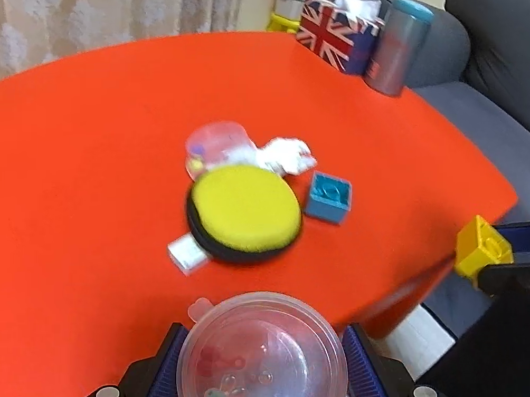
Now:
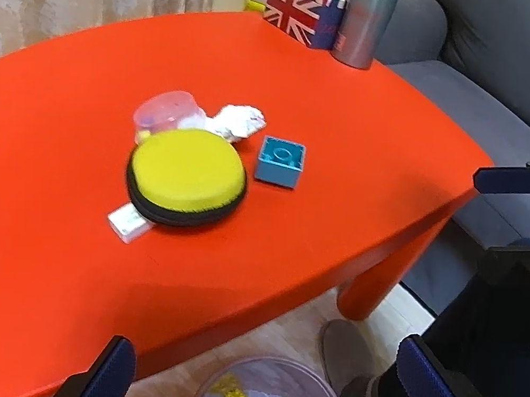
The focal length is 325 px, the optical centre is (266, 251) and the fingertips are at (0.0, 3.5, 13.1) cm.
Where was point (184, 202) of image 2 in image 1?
[248, 240]
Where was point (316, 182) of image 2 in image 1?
[360, 218]
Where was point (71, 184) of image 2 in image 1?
[124, 210]
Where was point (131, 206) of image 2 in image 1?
[190, 238]
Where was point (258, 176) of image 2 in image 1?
[308, 211]
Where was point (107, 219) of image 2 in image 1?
[167, 250]
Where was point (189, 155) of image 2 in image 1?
[250, 194]
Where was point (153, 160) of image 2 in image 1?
[216, 196]
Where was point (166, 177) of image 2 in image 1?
[230, 216]
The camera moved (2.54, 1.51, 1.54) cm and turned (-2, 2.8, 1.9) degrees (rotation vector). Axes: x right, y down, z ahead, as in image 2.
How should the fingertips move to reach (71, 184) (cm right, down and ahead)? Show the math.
In image 1: (124, 210)
Lens distortion: too large to triangulate
Depth by eye ≈ 20.6 cm
Right of the camera ≈ -14.5 cm
Down from the camera ≈ -5.0 cm
From the fingertips = (right, down, depth) − fingertips = (-14.5, -5.0, 20.6) − (0.0, 3.5, 13.1) = (-14.5, -8.5, 7.5) cm
Between the fingers? no
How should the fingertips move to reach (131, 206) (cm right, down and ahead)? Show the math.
In image 1: (190, 238)
Lens distortion: too large to triangulate
Depth by eye ≈ 19.4 cm
Right of the camera ≈ -8.7 cm
Down from the camera ≈ -2.9 cm
From the fingertips = (right, down, depth) − fingertips = (-8.7, -2.9, 19.4) − (0.0, 3.5, 13.1) = (-8.7, -6.4, 6.3) cm
Between the fingers? no
